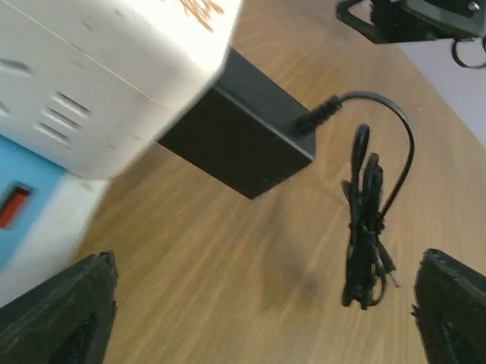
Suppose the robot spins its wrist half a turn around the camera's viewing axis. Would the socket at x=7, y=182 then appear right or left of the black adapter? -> Right.
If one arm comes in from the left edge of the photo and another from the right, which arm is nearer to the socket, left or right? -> Left.
